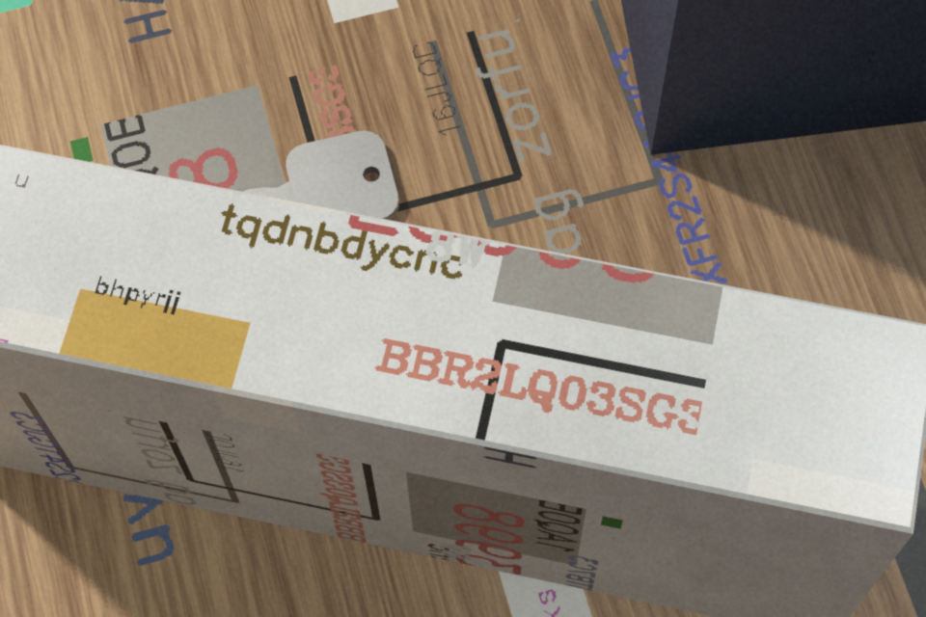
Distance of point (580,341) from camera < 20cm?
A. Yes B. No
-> B
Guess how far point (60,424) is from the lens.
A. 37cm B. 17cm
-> A
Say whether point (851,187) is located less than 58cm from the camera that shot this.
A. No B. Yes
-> B
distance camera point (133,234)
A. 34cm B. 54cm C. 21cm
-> A
